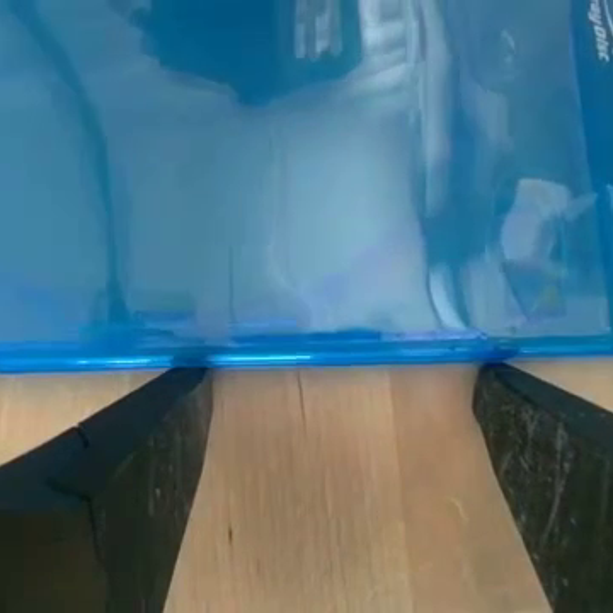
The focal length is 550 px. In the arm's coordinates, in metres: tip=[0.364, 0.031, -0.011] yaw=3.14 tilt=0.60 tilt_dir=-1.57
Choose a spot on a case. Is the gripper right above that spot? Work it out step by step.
Case: pixel (85, 184)
Where the gripper would land: (346, 397)
Error right in the image ≈ -0.052 m
Error up in the image ≈ 0.041 m
Image right, in the arm's axes = (cos(yaw), sin(yaw)) = (cos(3.14), sin(3.14)) = (-1.000, 0.002)
Image up, in the arm's axes = (-sin(yaw), cos(yaw)) = (-0.002, -1.000)
Move = error right × image right + error up × image up = -0.052 × (-1.000, 0.002) + 0.041 × (-0.002, -1.000) = (0.052, -0.041) m
Target = tip + move = (0.364, 0.031) + (0.052, -0.041) = (0.416, -0.010) m
Length of the move = √(0.052² + (-0.041)²) = 0.066 m
Lined up (within 0.02 m)? 0.066 ≥ 0.02, so no
